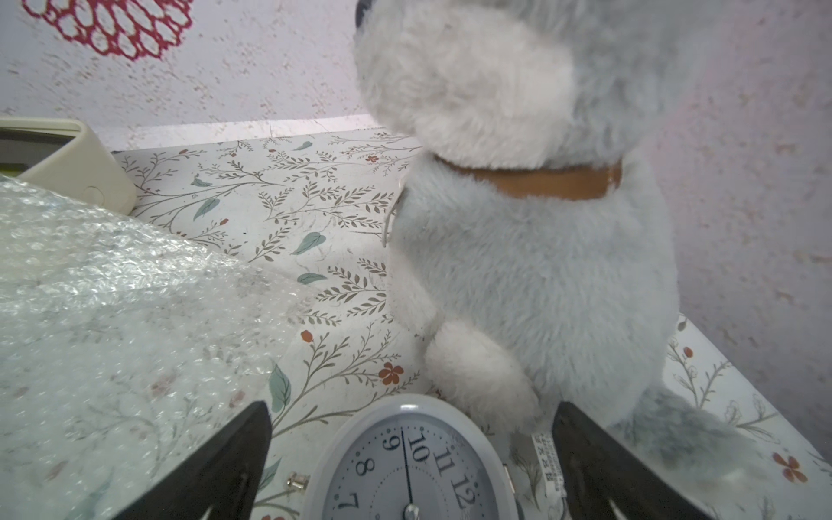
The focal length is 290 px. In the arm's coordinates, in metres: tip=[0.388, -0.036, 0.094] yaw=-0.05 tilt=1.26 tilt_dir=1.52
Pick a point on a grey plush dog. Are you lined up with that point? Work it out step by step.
Grey plush dog: at (535, 284)
Going straight down, the gripper lands at: (412, 458)
Gap right in the picture: about 0.045 m
Gap up in the picture: about 0.038 m
Picture right, in the arm's axes = (cos(yaw), sin(yaw)) = (cos(-0.05), sin(-0.05)) = (0.999, -0.050)
Picture up, in the arm's axes = (-sin(yaw), cos(yaw)) = (0.050, 0.999)
Move = gap right * picture right + gap up * picture up = 0.045 * (0.999, -0.050) + 0.038 * (0.050, 0.999) = (0.047, 0.036) m
Goal = tip + move = (0.388, -0.036) + (0.047, 0.036) = (0.435, 0.000) m
Distance to move = sqrt(0.047^2 + 0.036^2) = 0.059 m
Lined up (within 0.02 m)? 0.059 >= 0.02, so no
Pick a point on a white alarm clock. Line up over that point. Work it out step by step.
White alarm clock: at (411, 463)
Going straight down, the gripper lands at: (412, 458)
Gap right in the picture: about 0.000 m
Gap up in the picture: about -0.002 m
Picture right, in the arm's axes = (cos(yaw), sin(yaw)) = (cos(-0.05), sin(-0.05)) = (0.999, -0.050)
Picture up, in the arm's axes = (-sin(yaw), cos(yaw)) = (0.050, 0.999)
Move = gap right * picture right + gap up * picture up = 0.000 * (0.999, -0.050) + (-0.002) * (0.050, 0.999) = (0.000, -0.002) m
Goal = tip + move = (0.388, -0.036) + (0.000, -0.002) = (0.388, -0.038) m
Distance to move = sqrt(0.000^2 + (-0.002)^2) = 0.002 m
Lined up before the move (within 0.02 m)? 0.002 < 0.02, so yes
